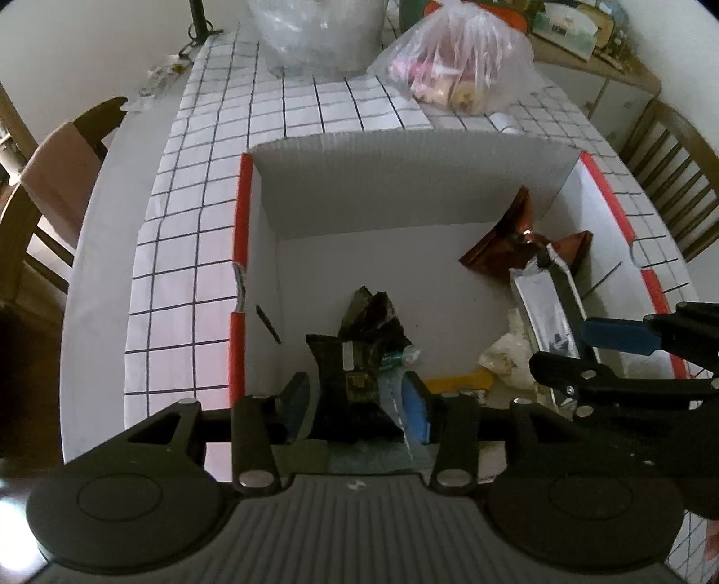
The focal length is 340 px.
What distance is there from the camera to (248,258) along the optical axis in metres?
0.18

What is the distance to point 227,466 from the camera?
216 millimetres

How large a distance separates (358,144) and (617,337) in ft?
0.68

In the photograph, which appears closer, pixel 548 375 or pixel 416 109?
pixel 548 375

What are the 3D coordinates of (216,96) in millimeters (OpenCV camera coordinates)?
(-217, -314, 419)

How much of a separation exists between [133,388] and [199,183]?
9.03 inches

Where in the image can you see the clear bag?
[314, 32]

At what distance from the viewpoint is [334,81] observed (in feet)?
1.39

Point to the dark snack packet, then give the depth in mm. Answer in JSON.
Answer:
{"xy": [348, 382], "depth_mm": 190}

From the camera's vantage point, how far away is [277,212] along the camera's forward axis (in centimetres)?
26.1

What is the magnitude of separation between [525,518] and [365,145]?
0.749 feet

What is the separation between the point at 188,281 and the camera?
28.1 centimetres

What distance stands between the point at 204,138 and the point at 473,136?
0.34m

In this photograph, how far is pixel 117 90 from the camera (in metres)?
0.58

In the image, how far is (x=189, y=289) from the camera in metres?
0.28

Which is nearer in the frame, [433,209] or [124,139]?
[433,209]

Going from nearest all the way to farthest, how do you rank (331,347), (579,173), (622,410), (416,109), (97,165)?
(622,410) → (331,347) → (579,173) → (416,109) → (97,165)

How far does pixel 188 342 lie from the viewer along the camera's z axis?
0.26 m

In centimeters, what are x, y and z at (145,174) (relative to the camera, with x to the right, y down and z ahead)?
(-26.9, -15.9, 34.8)
